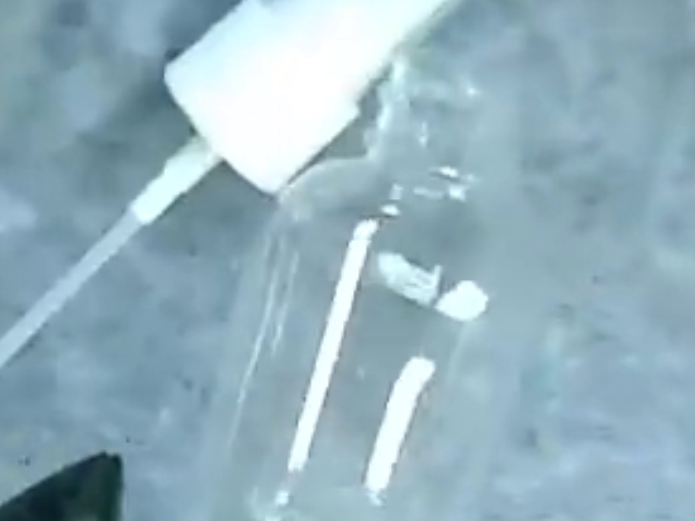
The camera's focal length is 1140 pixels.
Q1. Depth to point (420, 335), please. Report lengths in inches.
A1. Approximately 7.3 in.

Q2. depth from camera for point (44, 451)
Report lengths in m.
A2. Approximately 0.194 m.

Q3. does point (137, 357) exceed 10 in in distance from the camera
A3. No.

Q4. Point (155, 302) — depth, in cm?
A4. Approximately 18.2 cm.

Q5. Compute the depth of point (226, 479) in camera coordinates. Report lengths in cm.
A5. Approximately 19.9 cm.

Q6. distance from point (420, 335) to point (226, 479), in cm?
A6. Approximately 4.4 cm.

